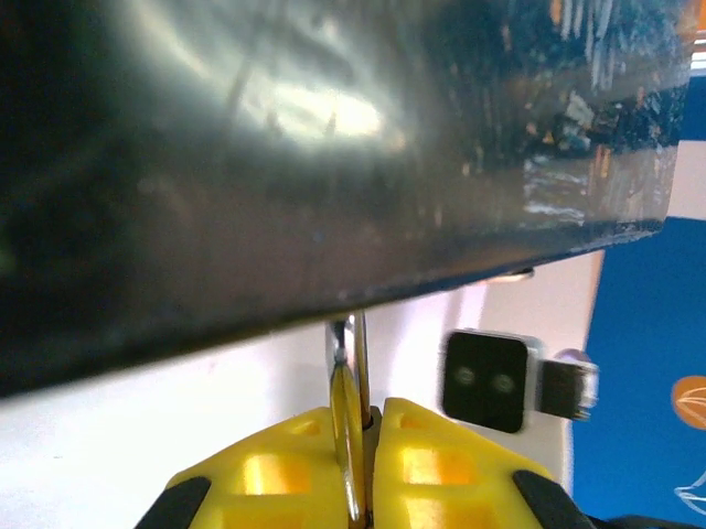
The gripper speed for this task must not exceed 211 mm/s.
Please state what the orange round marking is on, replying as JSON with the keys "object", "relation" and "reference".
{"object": "orange round marking", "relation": "on", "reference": "blue surface"}
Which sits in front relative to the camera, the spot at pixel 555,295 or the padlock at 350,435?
The padlock at 350,435.
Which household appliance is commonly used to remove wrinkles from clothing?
A clothes iron
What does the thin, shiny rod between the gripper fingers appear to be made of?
It appears to be made of polished metal.
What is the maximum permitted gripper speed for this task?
211 mm/s
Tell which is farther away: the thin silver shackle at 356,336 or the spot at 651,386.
The spot at 651,386.
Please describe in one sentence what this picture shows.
A yellow and black gripper is positioned at a shiny metal rod beneath a large, dark, glossy object, with a black square item on a pale surface and a blue area in the background.
